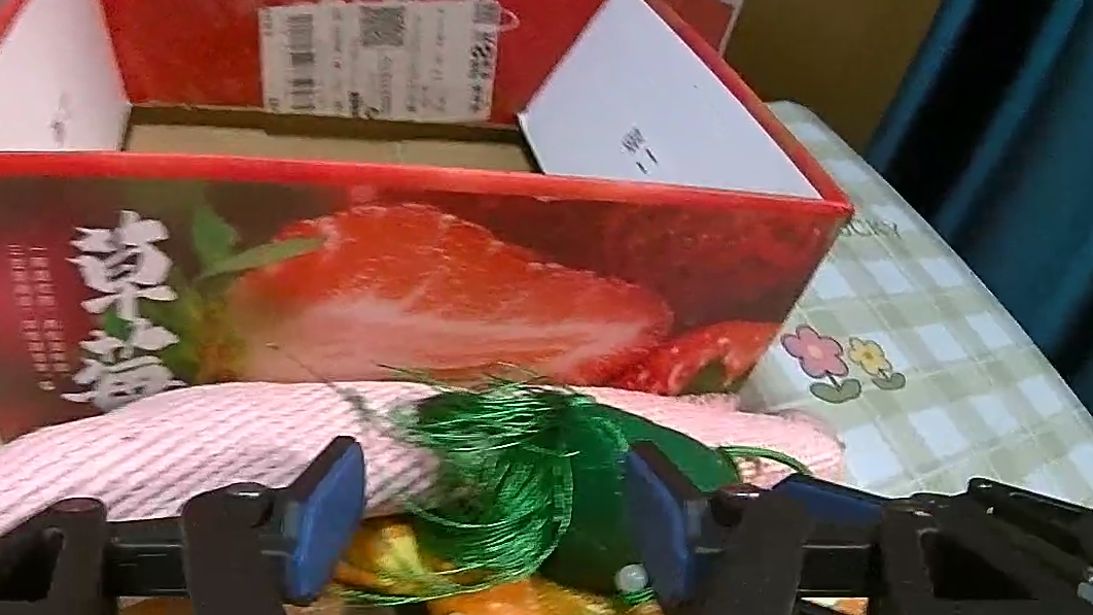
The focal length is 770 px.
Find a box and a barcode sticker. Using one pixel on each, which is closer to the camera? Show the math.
Box: at (530, 206), depth ≈ 21.3 cm
Barcode sticker: at (421, 58), depth ≈ 40.9 cm
Depths: 21.3 < 40.9
Closer: box
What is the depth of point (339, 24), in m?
0.385
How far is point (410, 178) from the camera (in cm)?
19.9
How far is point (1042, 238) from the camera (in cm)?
56.8
